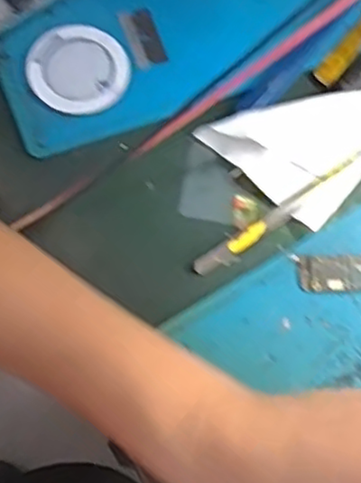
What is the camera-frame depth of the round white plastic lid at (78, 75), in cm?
38.1
